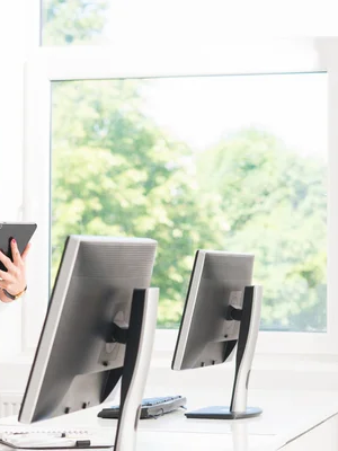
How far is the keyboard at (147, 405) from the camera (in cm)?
254.5
